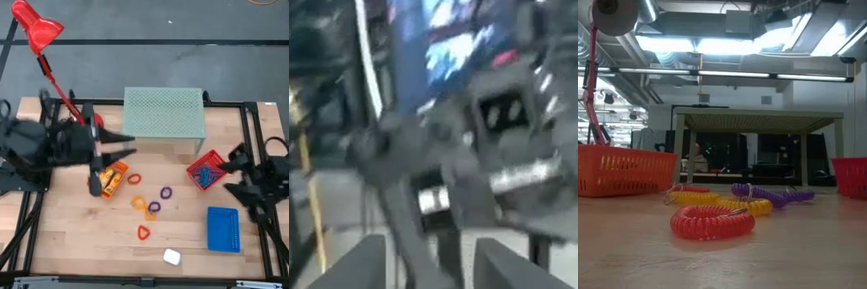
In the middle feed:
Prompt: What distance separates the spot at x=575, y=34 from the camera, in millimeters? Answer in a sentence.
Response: Relative to the camera, the spot at x=575, y=34 sits at a depth of 2951 mm.

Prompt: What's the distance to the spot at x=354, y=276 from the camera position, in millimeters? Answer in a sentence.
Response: In camera coordinates, the spot at x=354, y=276 has a depth of 80 mm.

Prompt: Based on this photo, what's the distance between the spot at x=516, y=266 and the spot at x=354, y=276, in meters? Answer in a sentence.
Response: The Euclidean distance from the spot at x=516, y=266 to the spot at x=354, y=276 measures 0.031 m.

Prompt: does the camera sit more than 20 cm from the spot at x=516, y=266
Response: no

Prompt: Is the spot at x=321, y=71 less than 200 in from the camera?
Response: yes

